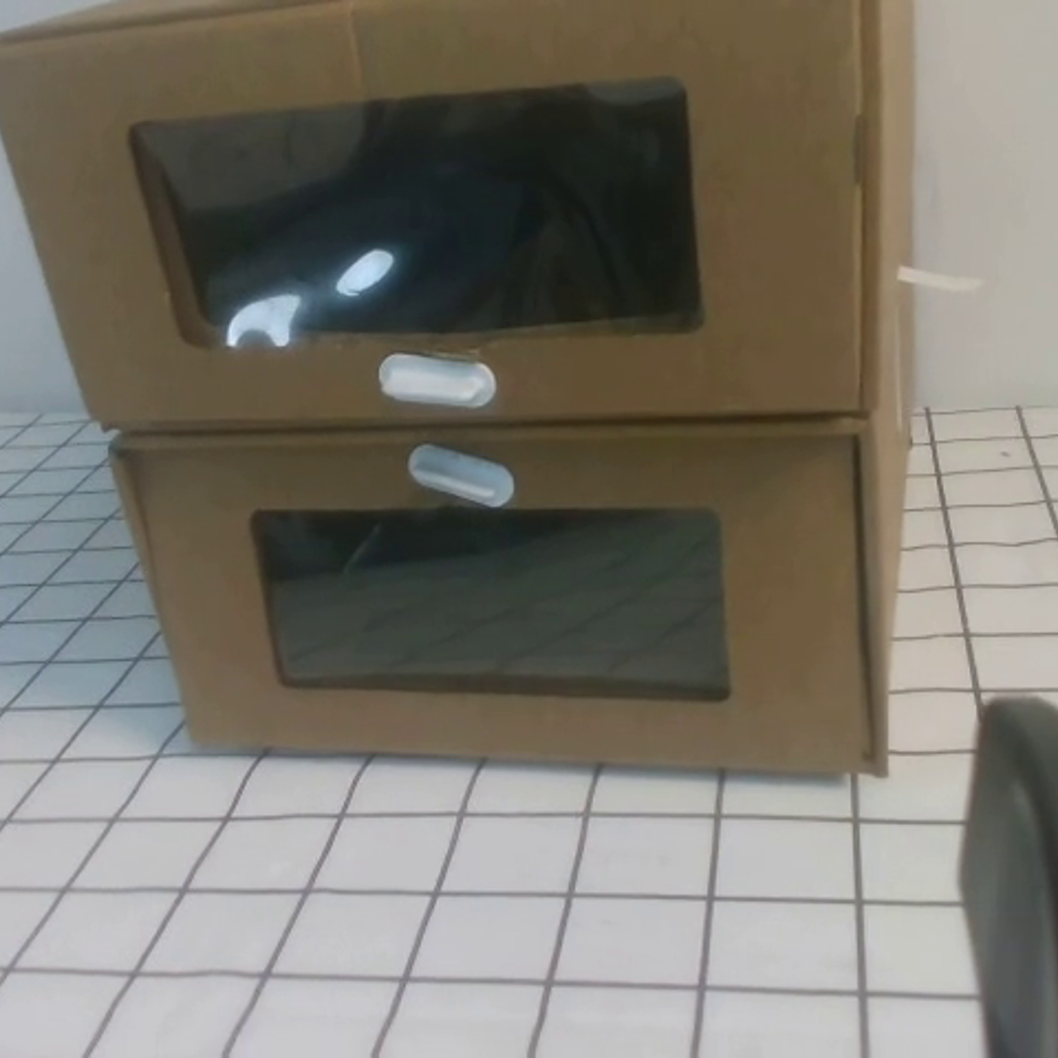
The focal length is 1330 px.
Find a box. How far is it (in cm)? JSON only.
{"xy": [534, 594], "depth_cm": 50.0}
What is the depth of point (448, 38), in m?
0.393
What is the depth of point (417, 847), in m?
0.501
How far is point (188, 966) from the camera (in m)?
0.460
